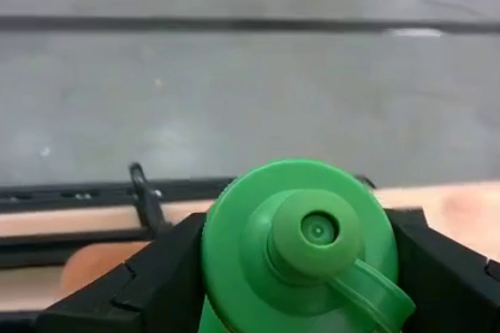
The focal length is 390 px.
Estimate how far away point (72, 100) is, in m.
1.339
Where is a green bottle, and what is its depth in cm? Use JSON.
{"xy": [299, 251], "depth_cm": 7.6}
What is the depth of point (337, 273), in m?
0.077
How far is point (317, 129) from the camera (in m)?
1.398
